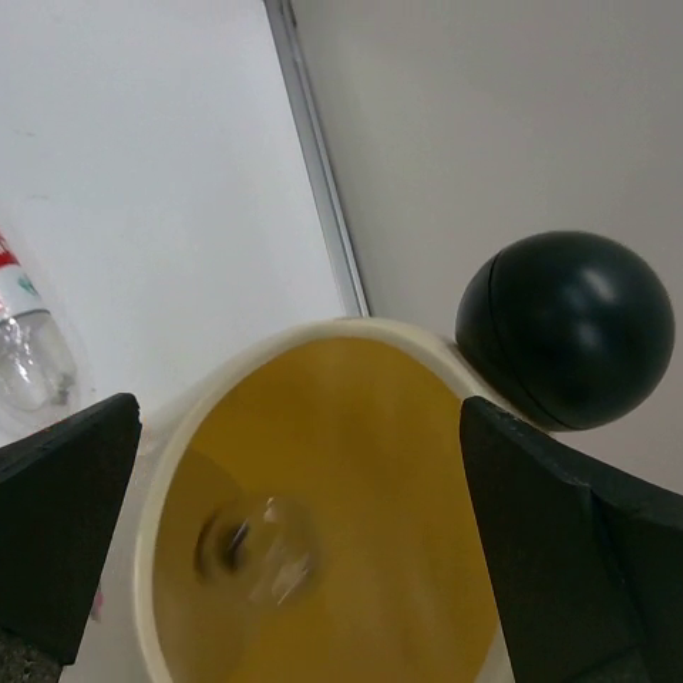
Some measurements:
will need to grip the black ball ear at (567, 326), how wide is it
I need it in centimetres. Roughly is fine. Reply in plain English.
A gripper closing on the black ball ear at (567, 326) needs an opening of about 7 cm.
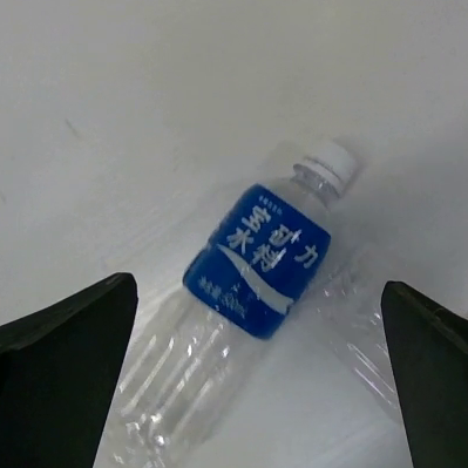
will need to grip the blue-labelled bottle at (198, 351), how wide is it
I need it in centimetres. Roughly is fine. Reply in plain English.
A gripper closing on the blue-labelled bottle at (198, 351) needs an opening of about 6 cm.
